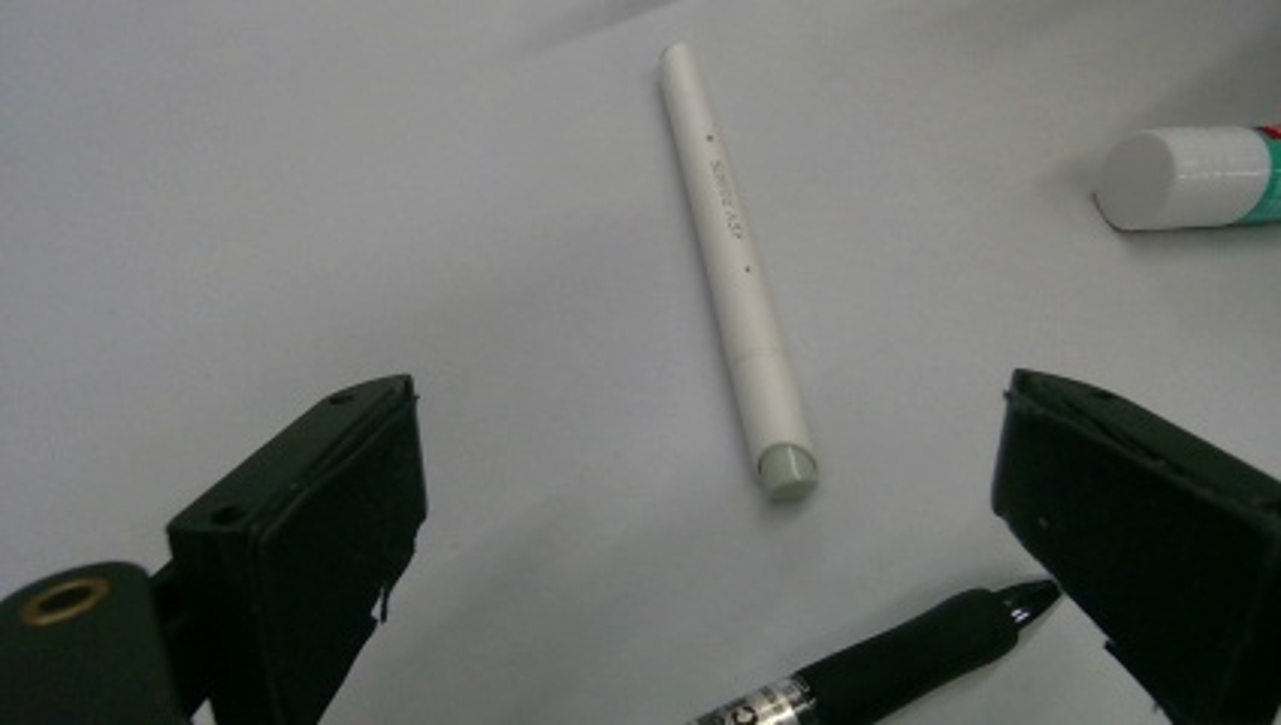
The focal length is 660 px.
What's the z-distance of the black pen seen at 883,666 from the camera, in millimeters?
Estimated at 107 mm.
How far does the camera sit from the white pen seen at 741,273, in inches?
The depth is 6 in.
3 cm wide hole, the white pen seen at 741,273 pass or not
Yes.
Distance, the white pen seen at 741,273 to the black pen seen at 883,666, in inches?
3 in
